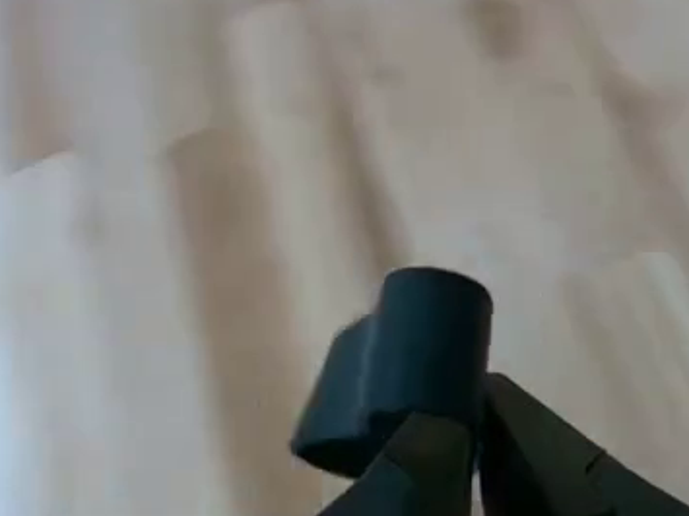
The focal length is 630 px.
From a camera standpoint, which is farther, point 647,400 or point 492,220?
point 492,220

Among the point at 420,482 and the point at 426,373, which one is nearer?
the point at 420,482

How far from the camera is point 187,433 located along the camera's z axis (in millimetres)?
239

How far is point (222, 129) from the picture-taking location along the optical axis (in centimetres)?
27.8

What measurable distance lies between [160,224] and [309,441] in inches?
7.23

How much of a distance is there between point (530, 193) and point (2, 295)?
0.743 feet

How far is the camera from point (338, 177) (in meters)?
0.252

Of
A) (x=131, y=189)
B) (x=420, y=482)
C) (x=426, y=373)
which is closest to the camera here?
(x=420, y=482)

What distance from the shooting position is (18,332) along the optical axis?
279 mm

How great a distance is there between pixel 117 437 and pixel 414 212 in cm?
14.2

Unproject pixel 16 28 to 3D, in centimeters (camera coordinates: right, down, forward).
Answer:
(-16.1, -11.3, 33.8)

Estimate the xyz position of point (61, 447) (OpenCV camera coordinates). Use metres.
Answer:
(-0.110, 0.074, 0.255)

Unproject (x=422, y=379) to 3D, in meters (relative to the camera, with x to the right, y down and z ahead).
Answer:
(0.012, 0.018, 0.093)

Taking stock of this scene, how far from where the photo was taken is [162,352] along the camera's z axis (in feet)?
0.832

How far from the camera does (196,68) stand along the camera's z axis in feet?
0.959

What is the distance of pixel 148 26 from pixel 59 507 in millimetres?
212

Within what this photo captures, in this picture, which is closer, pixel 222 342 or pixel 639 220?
pixel 639 220

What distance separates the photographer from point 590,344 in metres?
0.201

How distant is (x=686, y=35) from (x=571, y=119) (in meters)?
0.053

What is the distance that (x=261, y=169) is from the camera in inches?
10.44

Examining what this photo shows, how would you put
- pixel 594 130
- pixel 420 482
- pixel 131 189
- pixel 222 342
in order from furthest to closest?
pixel 131 189 > pixel 222 342 > pixel 594 130 > pixel 420 482

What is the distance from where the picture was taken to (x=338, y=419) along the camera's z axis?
0.103 m
